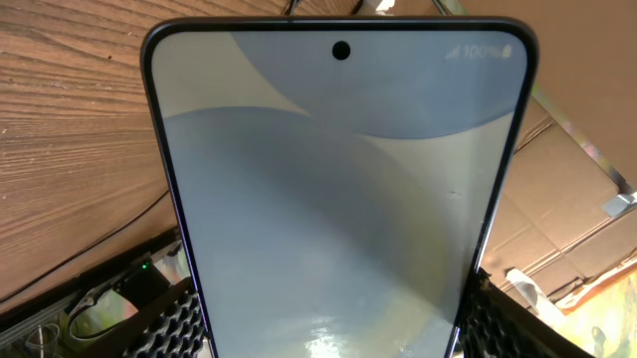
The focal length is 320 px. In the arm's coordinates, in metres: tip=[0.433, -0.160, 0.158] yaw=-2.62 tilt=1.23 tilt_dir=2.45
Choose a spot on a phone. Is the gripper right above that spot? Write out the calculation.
Phone: at (336, 120)
Going straight down, the gripper lands at: (316, 294)
Error right in the picture: about 0.034 m
Error up in the picture: about 0.030 m
Picture right, in the arm's axes = (cos(yaw), sin(yaw)) = (cos(-2.62), sin(-2.62)) = (-0.867, -0.498)
Picture up, in the arm's axes = (-sin(yaw), cos(yaw)) = (0.498, -0.867)
Move = error right * picture right + error up * picture up = 0.034 * (-0.867, -0.498) + 0.030 * (0.498, -0.867) = (-0.015, -0.043) m
Goal = tip + move = (0.433, -0.160) + (-0.015, -0.043) = (0.418, -0.203) m
Distance to move = sqrt((-0.015)^2 + (-0.043)^2) = 0.046 m
Lined up (within 0.02 m)? 0.046 >= 0.02, so no
